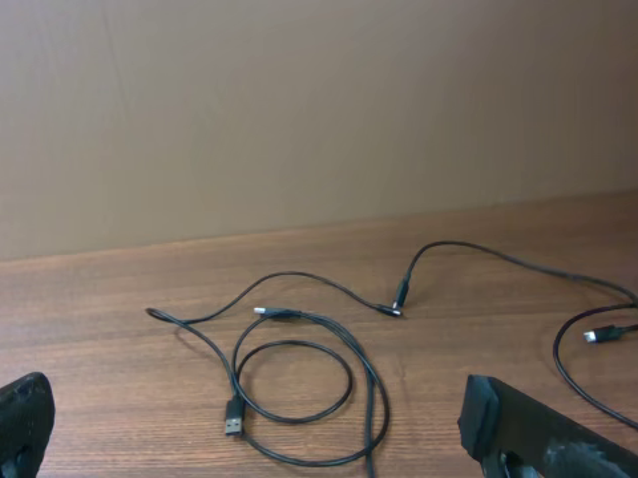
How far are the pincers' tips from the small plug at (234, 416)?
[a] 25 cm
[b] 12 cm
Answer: a
